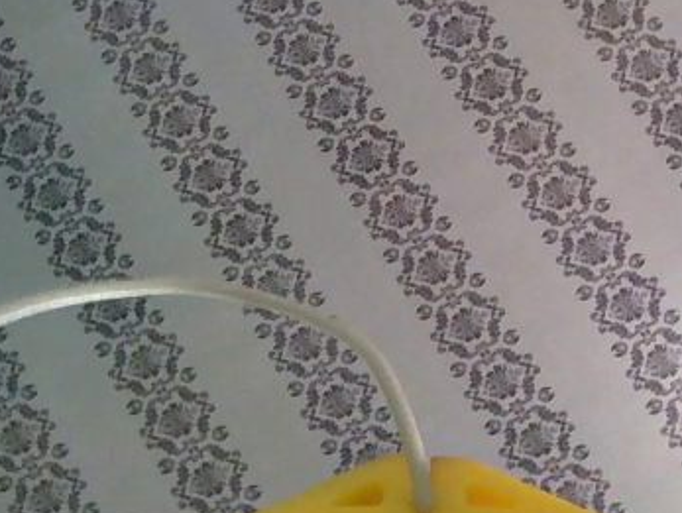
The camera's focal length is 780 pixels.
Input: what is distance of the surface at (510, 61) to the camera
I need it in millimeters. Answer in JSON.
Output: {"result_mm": 705}
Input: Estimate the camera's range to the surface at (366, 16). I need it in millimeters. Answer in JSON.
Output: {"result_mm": 722}
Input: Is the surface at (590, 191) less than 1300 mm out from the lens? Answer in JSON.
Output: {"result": true}
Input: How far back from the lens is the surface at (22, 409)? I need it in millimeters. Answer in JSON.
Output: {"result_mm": 731}
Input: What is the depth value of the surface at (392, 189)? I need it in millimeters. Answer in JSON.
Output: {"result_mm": 711}
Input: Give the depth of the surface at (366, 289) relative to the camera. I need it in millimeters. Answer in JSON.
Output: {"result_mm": 708}
